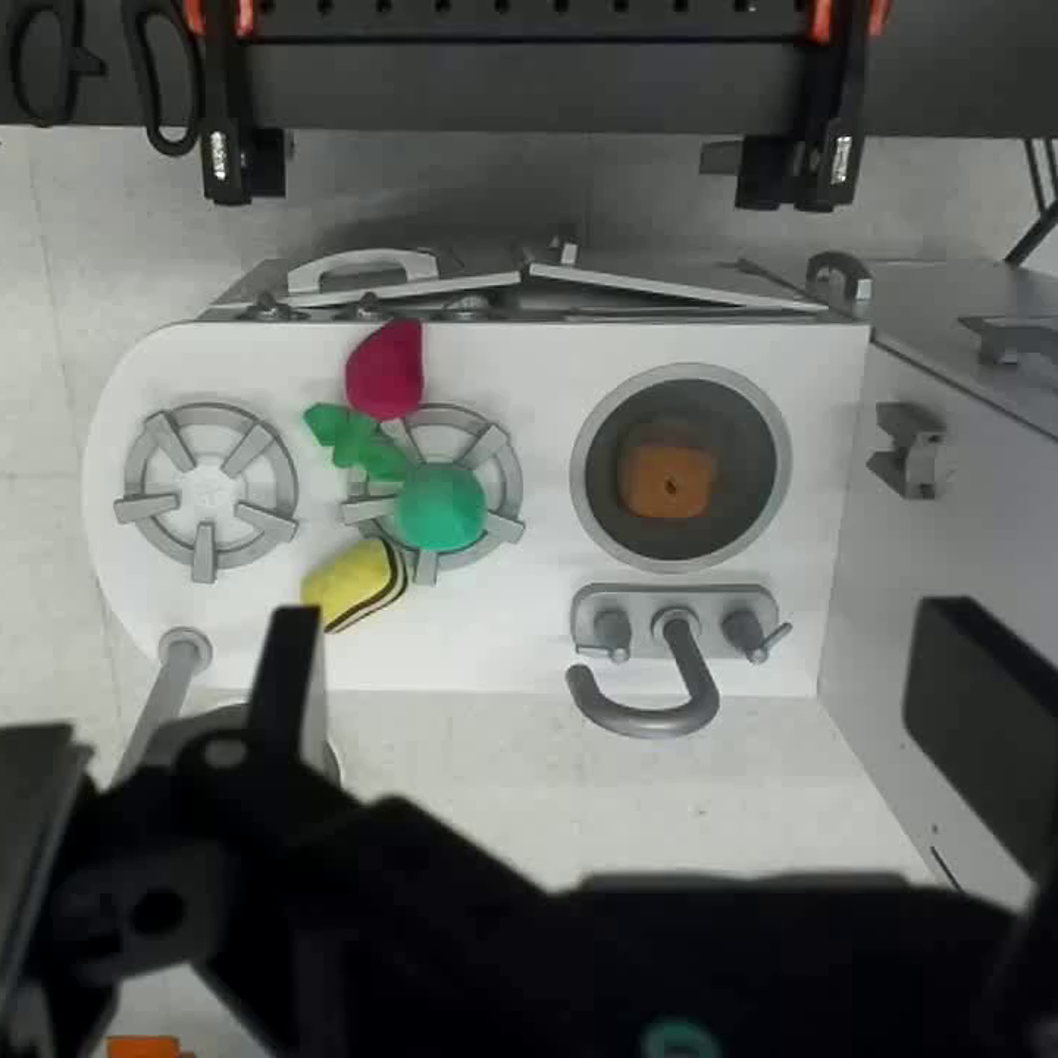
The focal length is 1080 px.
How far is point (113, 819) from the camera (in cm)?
11.1
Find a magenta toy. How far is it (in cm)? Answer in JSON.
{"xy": [384, 369], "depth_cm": 76.0}
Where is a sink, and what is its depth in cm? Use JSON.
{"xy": [744, 470], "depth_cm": 81.7}
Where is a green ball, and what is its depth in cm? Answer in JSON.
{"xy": [440, 507], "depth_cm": 78.6}
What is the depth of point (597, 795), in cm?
144.5
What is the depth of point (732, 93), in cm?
51.7
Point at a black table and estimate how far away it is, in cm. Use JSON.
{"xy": [519, 91], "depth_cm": 52.1}
